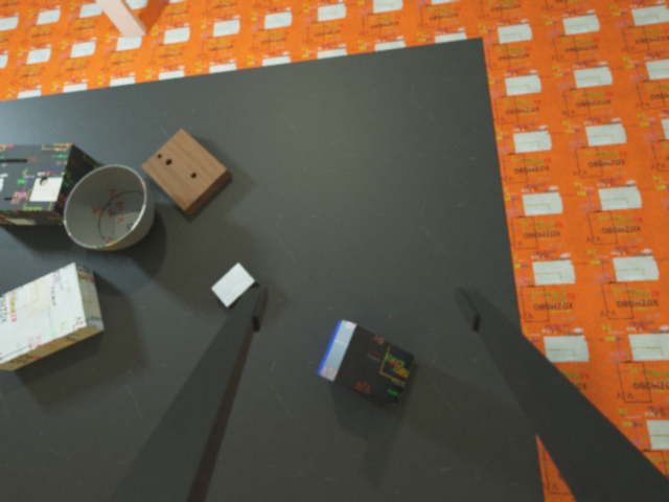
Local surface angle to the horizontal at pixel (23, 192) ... 0 deg
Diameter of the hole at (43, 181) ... 1.5 cm
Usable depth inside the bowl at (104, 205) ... 6.2 cm
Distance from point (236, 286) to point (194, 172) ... 19.4 cm
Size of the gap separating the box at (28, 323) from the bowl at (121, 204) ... 3.2 cm
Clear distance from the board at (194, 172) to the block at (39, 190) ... 9.5 cm
